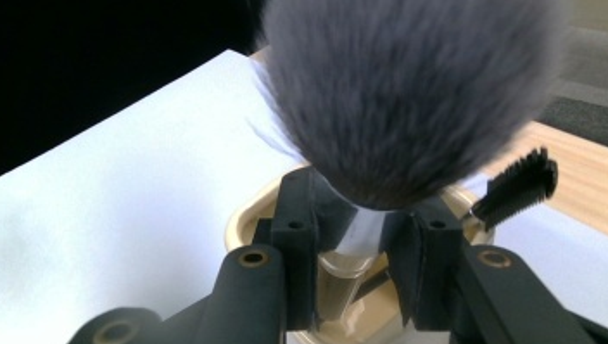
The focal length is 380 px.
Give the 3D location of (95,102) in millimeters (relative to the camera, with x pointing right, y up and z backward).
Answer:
(-366, 122, -672)

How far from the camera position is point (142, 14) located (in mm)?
686

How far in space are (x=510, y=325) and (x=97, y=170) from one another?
0.41 m

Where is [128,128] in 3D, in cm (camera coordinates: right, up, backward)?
(-19.6, 4.8, -42.7)

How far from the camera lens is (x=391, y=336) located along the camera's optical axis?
8.8cm

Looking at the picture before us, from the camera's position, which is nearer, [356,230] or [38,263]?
[356,230]

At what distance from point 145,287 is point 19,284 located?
113mm

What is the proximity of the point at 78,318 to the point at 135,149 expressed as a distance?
18.1 cm

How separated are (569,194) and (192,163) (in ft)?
1.04

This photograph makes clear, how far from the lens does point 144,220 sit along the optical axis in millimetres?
318

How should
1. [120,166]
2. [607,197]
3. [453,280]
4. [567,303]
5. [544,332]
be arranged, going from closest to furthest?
[544,332] < [453,280] < [567,303] < [607,197] < [120,166]

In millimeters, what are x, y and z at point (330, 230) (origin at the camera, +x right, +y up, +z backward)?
(6, -14, -86)

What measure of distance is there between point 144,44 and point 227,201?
522 millimetres

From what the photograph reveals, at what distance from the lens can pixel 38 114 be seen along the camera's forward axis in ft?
2.03

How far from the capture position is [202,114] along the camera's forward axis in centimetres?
41.4

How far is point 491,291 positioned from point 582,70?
147.4 centimetres

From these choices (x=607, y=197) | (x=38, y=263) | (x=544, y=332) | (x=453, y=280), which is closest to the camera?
(x=544, y=332)

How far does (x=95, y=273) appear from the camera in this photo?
289 mm

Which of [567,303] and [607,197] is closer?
[567,303]

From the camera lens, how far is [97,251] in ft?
1.00

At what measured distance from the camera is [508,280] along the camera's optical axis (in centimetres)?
6.3

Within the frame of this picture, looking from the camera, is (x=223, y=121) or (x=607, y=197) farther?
(x=223, y=121)

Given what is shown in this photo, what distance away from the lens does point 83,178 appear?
378 millimetres
